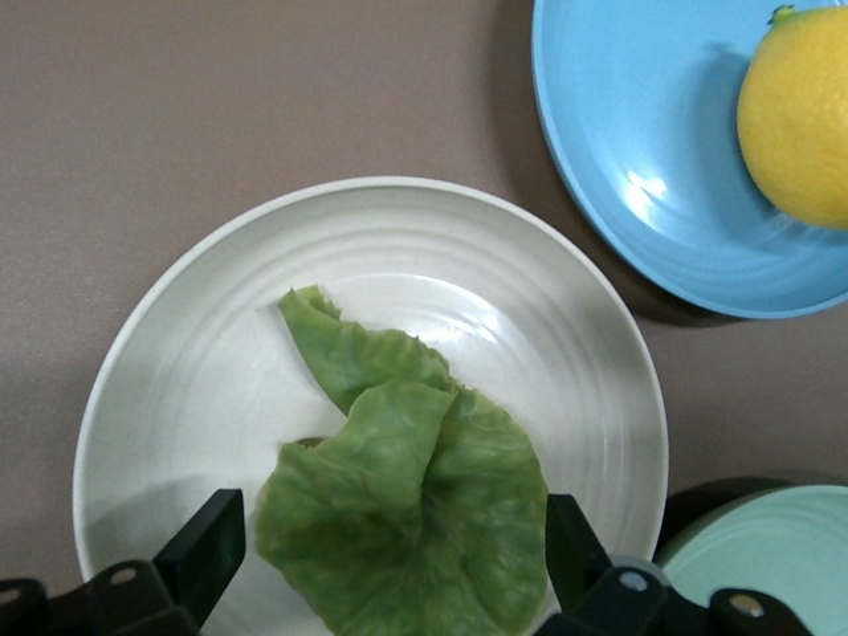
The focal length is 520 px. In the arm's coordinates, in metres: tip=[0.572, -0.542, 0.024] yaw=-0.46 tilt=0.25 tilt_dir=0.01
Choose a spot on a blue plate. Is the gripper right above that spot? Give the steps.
Blue plate: at (637, 78)
Going straight down, the gripper lands at: (395, 516)
Error right in the image ≈ 0.107 m
Error up in the image ≈ 0.162 m
Image right, in the arm's axes = (cos(yaw), sin(yaw)) = (cos(-0.46), sin(-0.46)) = (0.896, -0.444)
Image up, in the arm's axes = (-sin(yaw), cos(yaw)) = (0.444, 0.896)
Move = error right × image right + error up × image up = 0.107 × (0.896, -0.444) + 0.162 × (0.444, 0.896) = (0.168, 0.098) m
Target = tip + move = (0.572, -0.542) + (0.168, 0.098) = (0.740, -0.444) m
Length of the move = √(0.168² + 0.098²) = 0.194 m
Lined up (within 0.02 m)? 0.194 ≥ 0.02, so no
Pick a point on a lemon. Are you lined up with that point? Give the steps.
Lemon: at (793, 96)
Going straight down, the gripper lands at: (395, 516)
Error right in the image ≈ 0.144 m
Error up in the image ≈ 0.142 m
Image right, in the arm's axes = (cos(yaw), sin(yaw)) = (cos(-0.46), sin(-0.46)) = (0.896, -0.444)
Image up, in the arm's axes = (-sin(yaw), cos(yaw)) = (0.444, 0.896)
Move = error right × image right + error up × image up = 0.144 × (0.896, -0.444) + 0.142 × (0.444, 0.896) = (0.192, 0.063) m
Target = tip + move = (0.572, -0.542) + (0.192, 0.063) = (0.764, -0.479) m
Length of the move = √(0.192² + 0.063²) = 0.202 m
Lined up (within 0.02 m)? 0.202 ≥ 0.02, so no
